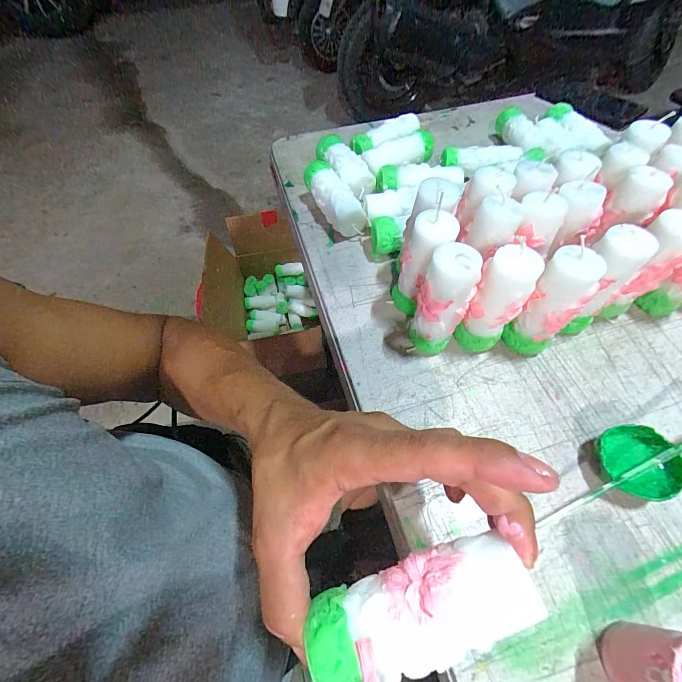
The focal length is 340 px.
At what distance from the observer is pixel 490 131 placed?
0.541 m

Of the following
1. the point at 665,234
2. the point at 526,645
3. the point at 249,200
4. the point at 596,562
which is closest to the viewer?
the point at 526,645

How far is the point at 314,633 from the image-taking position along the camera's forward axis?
15.7 centimetres

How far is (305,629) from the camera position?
159 millimetres

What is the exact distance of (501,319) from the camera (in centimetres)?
28.8

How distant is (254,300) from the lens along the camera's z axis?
4.080 ft

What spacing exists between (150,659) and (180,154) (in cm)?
272.2

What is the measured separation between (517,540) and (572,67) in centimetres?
246.7

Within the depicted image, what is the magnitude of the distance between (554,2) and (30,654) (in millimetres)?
2238

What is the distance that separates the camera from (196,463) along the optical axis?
0.356m

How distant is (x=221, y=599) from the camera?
25.4 centimetres

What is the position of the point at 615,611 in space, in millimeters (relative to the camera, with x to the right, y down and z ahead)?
(185, 182, 229)

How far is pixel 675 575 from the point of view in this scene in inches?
9.42

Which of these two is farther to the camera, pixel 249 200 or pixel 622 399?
pixel 249 200

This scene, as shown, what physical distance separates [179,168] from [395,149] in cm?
217.8

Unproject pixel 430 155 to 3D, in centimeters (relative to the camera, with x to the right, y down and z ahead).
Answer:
(12.7, -26.5, 48.4)

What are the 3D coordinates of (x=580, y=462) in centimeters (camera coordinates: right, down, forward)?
(19.9, 10.0, 28.1)

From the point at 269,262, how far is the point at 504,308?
1.113 meters

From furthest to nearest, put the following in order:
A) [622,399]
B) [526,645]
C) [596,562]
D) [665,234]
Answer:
[622,399]
[665,234]
[596,562]
[526,645]

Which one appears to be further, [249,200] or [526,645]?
[249,200]

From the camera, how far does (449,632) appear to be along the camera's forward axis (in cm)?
14.6

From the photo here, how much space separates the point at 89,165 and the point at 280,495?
2.654m
